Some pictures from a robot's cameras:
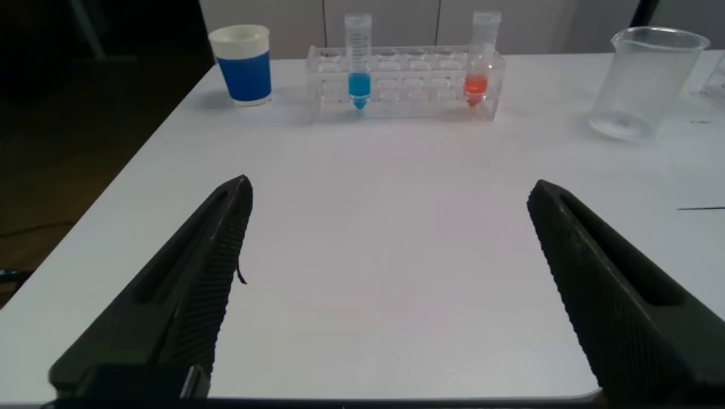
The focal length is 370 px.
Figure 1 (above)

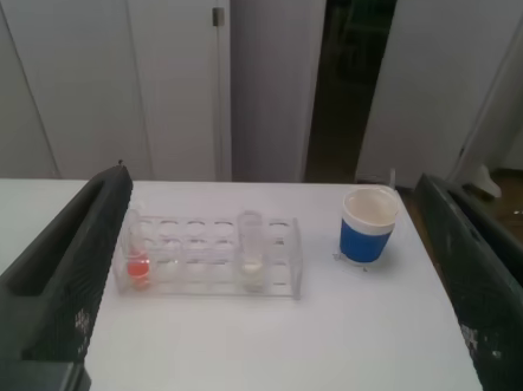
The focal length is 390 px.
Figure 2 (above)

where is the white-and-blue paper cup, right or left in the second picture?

right

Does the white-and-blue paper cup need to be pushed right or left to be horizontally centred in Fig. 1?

right

